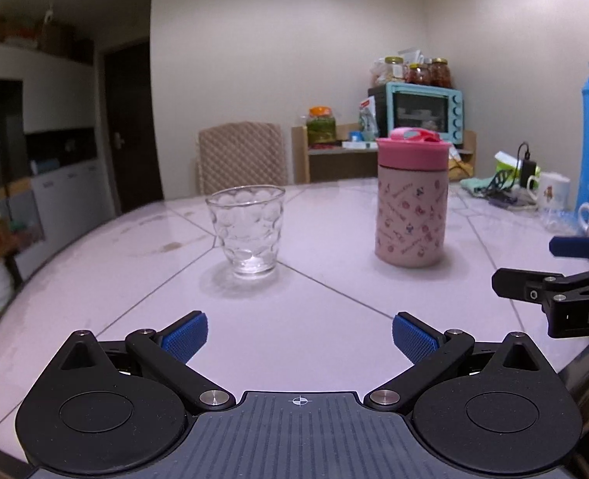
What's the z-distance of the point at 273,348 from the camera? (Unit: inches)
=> Depth: 8.2in.
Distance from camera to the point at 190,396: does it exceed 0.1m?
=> no
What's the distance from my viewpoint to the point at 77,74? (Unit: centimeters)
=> It's about 188.8cm away.
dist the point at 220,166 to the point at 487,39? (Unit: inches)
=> I get 56.3in.
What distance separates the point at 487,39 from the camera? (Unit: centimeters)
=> About 87.2cm from the camera.
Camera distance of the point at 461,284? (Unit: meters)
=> The depth is 0.265m.
